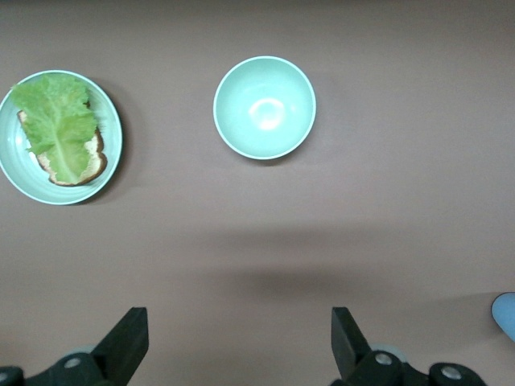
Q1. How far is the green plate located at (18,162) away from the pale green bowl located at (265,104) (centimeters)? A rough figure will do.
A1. 39 cm.

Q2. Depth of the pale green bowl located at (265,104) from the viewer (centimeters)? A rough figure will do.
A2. 45 cm.

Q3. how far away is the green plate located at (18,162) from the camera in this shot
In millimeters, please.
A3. 477 mm.

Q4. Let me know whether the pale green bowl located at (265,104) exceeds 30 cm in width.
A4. No.

